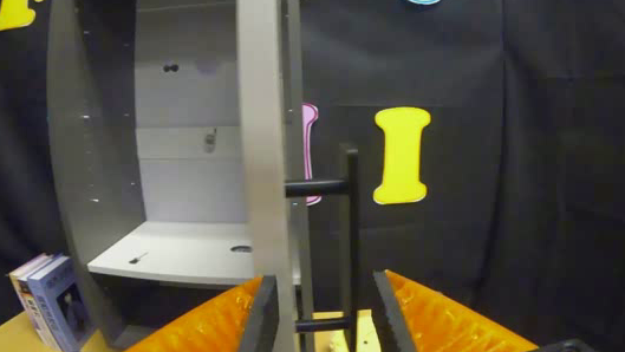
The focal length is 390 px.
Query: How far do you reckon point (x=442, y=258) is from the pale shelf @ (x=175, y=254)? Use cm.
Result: roughly 80.3 cm
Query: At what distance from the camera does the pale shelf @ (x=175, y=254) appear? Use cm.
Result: Approximately 62.7 cm.
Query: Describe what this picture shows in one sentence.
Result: A gripper with orange fingers is at the black handle of an open cabinet door, with books standing to the left and colourful cutout shapes on the dark backdrop behind.
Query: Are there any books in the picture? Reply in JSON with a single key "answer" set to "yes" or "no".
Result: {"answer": "yes"}
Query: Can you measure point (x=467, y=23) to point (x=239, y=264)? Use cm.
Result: Somewhere around 92.3 cm.
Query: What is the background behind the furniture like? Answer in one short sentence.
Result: It is a black cloth backdrop with colourful cutouts on it.
